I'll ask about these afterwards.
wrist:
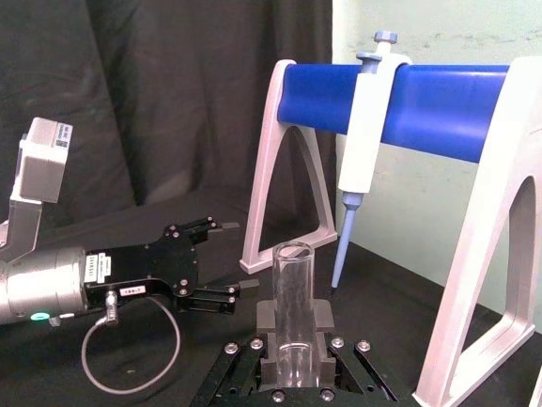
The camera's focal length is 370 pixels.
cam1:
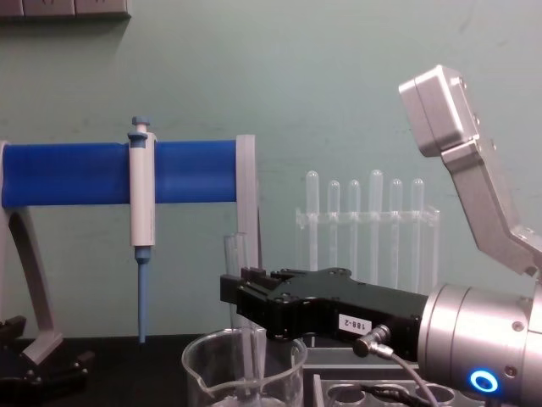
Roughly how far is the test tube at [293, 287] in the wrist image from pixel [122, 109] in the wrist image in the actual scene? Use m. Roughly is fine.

Approx. 0.64 m.

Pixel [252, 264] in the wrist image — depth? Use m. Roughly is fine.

Approx. 0.52 m.

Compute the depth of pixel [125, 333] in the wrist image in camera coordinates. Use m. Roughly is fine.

Approx. 0.42 m.

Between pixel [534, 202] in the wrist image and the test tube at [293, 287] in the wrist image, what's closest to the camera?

The test tube at [293, 287] in the wrist image.

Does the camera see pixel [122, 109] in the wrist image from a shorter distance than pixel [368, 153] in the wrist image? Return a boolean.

False

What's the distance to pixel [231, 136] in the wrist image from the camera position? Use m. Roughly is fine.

Approx. 0.81 m.

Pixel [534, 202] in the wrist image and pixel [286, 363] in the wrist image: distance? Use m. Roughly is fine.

Approx. 0.26 m.

